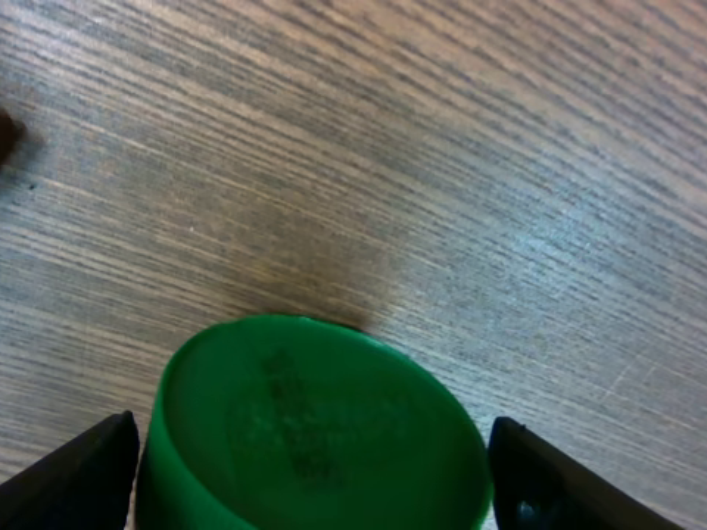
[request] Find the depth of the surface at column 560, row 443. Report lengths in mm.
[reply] 160 millimeters.
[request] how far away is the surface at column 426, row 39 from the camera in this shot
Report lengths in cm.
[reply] Somewhere near 10.2 centimeters.
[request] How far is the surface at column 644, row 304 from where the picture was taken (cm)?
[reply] Estimated at 14.2 centimeters.
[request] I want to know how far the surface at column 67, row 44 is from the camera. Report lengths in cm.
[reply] It's about 8.9 centimeters away.
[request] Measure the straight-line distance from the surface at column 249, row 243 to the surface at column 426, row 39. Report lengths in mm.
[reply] Just about 60 millimeters.
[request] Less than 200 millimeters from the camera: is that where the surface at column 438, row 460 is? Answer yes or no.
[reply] yes
